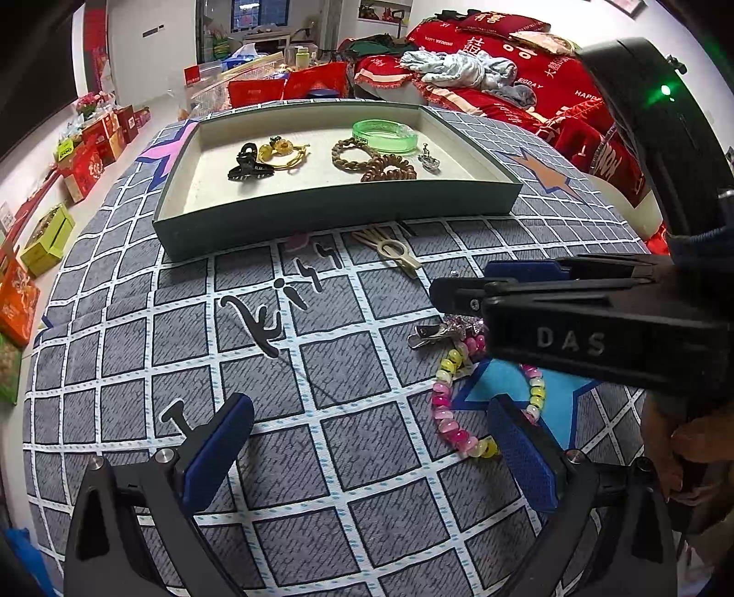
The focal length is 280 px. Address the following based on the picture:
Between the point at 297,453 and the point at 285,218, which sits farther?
the point at 285,218

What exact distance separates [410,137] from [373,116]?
0.088 m

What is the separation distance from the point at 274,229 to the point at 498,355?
15.2cm

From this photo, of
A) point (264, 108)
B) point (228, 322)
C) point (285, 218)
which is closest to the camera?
point (228, 322)

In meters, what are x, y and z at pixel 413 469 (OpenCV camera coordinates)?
(0.019, 0.069, 0.113)

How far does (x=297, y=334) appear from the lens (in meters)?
0.142

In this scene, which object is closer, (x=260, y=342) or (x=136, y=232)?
(x=260, y=342)

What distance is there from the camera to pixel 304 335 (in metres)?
0.142

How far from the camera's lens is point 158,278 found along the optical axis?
0.486 ft

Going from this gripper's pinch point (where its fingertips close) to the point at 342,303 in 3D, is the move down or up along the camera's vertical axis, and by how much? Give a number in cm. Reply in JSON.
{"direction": "up", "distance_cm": 4.1}

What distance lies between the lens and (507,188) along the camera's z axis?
0.204 meters

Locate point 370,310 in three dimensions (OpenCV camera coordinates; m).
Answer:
(0.000, -0.002, 0.156)

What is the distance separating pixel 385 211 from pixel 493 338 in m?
0.139

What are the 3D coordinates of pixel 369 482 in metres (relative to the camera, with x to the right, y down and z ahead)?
(0.000, 0.073, 0.108)

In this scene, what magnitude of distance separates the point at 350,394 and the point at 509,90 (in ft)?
5.918

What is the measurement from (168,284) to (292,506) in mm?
149

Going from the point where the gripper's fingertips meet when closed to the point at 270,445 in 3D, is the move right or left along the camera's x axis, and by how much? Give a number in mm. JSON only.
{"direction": "left", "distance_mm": 44}

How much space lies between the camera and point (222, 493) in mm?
94

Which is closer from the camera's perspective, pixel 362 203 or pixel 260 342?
pixel 260 342

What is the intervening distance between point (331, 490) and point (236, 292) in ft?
0.382

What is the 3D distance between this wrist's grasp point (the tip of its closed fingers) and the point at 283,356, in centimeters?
4.5

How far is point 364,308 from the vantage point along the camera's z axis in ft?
0.513

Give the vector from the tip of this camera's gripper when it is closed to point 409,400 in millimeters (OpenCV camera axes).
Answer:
(19, 6, 1)

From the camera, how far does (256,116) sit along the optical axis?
25.2 centimetres

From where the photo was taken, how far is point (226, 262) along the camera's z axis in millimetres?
162

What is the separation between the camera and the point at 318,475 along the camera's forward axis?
0.350 feet

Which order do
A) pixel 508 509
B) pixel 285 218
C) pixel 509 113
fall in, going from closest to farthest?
pixel 508 509 < pixel 285 218 < pixel 509 113
